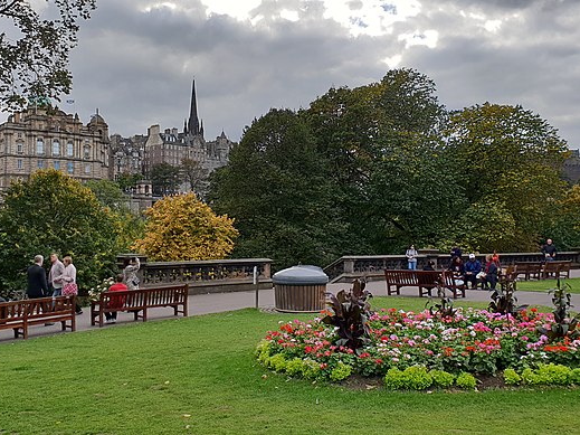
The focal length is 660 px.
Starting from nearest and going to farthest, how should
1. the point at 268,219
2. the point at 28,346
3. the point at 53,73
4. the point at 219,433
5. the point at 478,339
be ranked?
the point at 219,433 < the point at 478,339 < the point at 28,346 < the point at 53,73 < the point at 268,219

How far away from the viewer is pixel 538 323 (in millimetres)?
9813

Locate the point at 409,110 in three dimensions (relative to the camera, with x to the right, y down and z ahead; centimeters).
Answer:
(802, -722, 4502)

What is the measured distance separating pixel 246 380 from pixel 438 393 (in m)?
2.38

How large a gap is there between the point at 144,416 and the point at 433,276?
14.5 meters

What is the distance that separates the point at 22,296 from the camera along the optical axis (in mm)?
19377

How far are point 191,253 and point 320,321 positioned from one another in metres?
19.8

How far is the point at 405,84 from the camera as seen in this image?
45947 millimetres

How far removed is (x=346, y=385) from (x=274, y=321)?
6359 millimetres

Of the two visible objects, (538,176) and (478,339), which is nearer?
(478,339)

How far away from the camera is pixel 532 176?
130 feet

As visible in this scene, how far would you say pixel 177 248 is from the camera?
29.4 meters

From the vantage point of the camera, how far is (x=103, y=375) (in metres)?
8.82

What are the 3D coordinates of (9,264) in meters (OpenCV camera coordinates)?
(-9.31, 1.56, 21.43)

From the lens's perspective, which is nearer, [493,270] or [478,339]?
[478,339]

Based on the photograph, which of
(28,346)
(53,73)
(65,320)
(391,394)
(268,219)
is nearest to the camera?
(391,394)

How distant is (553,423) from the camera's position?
257 inches

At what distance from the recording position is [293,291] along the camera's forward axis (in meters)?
15.9

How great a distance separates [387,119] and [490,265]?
2102 centimetres

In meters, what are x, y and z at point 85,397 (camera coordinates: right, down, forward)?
(-2.38, 2.10, 7.58)

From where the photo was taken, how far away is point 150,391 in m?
7.87

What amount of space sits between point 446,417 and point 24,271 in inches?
713

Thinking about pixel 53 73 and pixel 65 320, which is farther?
pixel 53 73
